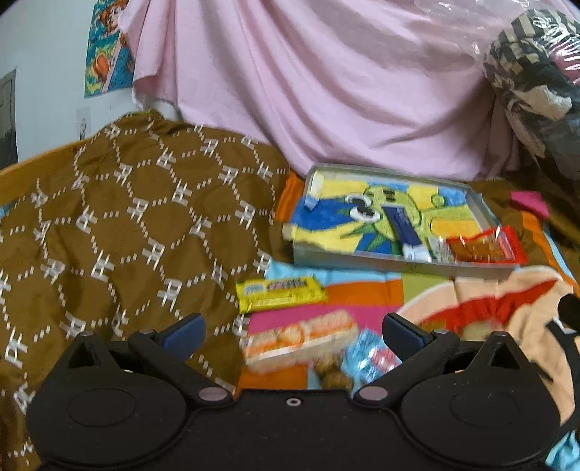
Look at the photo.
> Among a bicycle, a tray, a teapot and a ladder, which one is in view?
Tray
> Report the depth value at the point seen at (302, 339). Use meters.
roughly 0.263 metres
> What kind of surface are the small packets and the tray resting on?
They are resting on a colourful patterned cloth.
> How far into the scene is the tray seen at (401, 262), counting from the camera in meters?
roughly 0.336 metres
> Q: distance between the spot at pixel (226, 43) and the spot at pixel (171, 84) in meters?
roughly 0.168 metres
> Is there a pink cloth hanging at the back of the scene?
Yes, there's a pink cloth.
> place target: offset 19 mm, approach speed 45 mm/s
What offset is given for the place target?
The place target's offset is 19 mm.
